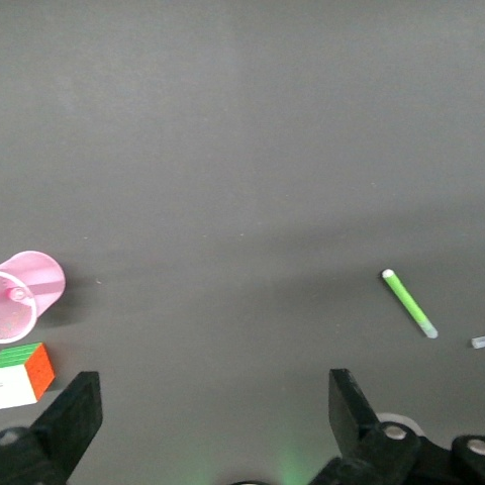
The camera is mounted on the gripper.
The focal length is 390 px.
With the gripper as reference, the marker at pixel (389, 275) sits to the right.
The gripper's remaining advance to be level with the pink cup is 331 millimeters.
Compared with the fingertips, the pink cup sits off to the side by 298 millimeters to the left.
The marker at pixel (389, 275) is at a depth of 545 millimeters.
